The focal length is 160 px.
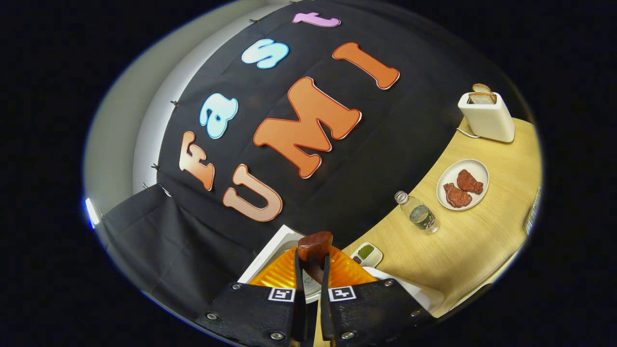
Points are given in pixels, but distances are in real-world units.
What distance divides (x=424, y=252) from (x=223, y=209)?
3.274 ft

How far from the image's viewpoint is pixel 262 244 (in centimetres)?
85.6

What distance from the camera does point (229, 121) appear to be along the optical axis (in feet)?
1.916

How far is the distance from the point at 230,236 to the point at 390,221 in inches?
36.22

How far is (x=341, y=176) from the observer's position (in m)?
0.627

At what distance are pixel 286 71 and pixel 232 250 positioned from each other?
3.629 feet

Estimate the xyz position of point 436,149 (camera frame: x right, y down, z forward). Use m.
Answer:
(0.589, -0.146, 0.536)

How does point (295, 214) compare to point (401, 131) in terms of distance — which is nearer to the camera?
point (401, 131)

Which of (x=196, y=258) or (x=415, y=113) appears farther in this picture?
(x=196, y=258)

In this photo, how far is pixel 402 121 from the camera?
51.7cm

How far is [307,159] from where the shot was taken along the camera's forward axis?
2.003 feet

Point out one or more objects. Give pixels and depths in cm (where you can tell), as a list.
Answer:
- table (481, 232)
- small clear bottle (419, 213)
- cooker lid (270, 250)
- spoon handle (314, 245): 10.5 cm
- white toaster (487, 116)
- little two-part dish (365, 252): 54.8 cm

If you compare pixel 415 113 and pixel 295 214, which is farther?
pixel 295 214

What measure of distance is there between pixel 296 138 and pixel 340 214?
1.422 ft

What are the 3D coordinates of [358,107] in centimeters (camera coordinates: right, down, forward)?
(18.5, -30.4, 51.9)

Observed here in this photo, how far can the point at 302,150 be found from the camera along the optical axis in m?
0.599

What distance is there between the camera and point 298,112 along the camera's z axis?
54.4cm

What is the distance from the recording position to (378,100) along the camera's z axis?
1.638 ft
